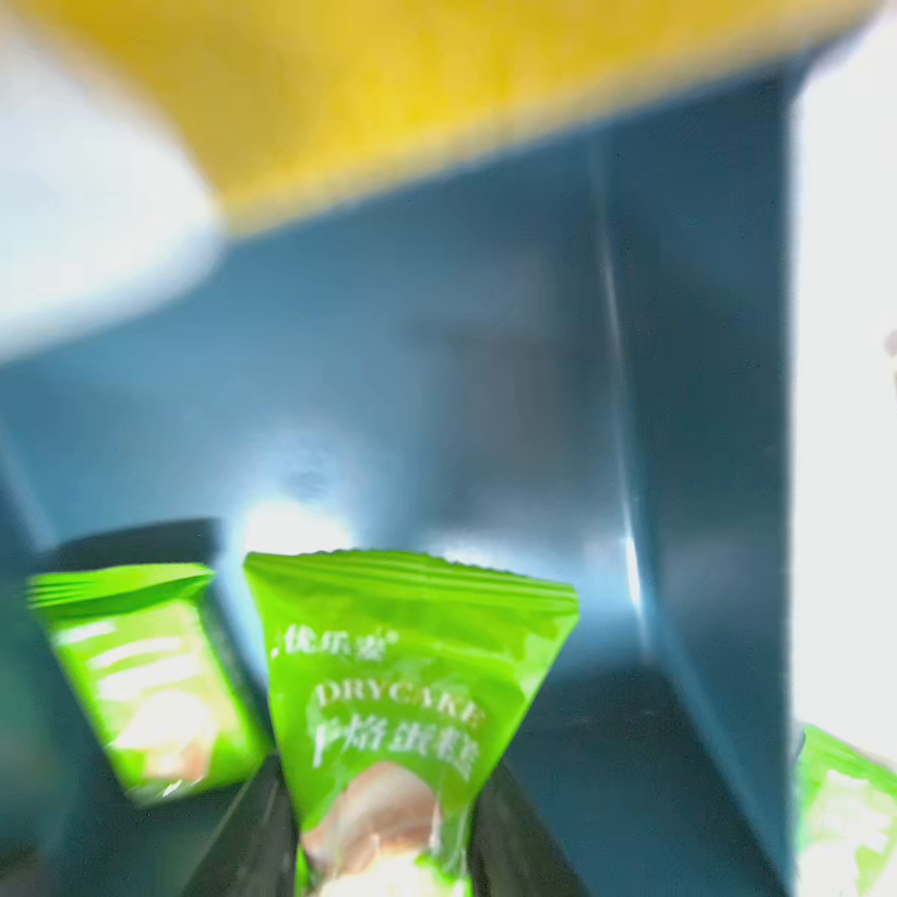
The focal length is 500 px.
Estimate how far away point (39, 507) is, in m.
0.160
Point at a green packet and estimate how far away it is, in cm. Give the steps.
Position in the image: (163, 702)
Opposite edges: (113, 567), (187, 793)
Size in pixels = sqrt((187 - 113)^2 + (793 - 567)^2) = 238 px
Real size: about 7.6 cm
Distance = focal length * real size / size in pixels = 500 * 7.6 / 238 = 16.0 cm
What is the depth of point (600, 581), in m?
0.185
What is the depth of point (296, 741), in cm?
7.4
